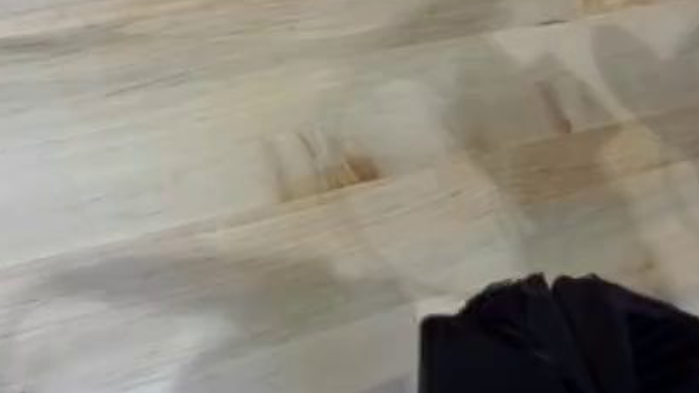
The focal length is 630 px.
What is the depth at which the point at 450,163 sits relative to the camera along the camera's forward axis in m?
0.465

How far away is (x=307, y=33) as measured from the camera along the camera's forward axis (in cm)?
45.8

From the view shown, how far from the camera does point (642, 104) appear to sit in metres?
0.513

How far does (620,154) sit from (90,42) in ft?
1.297

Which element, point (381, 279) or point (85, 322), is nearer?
point (85, 322)

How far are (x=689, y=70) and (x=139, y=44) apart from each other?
1.441 ft

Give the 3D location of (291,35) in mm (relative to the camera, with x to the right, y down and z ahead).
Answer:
(-39, -112, 455)

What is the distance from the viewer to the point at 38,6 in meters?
0.422

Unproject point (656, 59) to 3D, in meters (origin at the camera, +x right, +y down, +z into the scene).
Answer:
(0.261, -0.116, 0.524)

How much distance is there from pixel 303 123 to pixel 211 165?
69 mm

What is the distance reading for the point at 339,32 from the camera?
464mm

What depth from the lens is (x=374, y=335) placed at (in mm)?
431

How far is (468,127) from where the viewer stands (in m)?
0.474

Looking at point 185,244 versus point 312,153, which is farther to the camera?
point 312,153

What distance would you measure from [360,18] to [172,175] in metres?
0.175

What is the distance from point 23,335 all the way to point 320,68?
0.832 ft

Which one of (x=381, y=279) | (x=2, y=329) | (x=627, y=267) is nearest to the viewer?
(x=2, y=329)

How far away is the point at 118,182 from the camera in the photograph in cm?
41.3

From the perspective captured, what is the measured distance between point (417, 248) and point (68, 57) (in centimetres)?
25.7

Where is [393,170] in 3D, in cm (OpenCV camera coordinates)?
(3.2, -1.8, 45.5)

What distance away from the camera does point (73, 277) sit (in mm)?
398

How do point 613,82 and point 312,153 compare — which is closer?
point 312,153

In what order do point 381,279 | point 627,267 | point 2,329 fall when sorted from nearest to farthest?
point 2,329
point 381,279
point 627,267
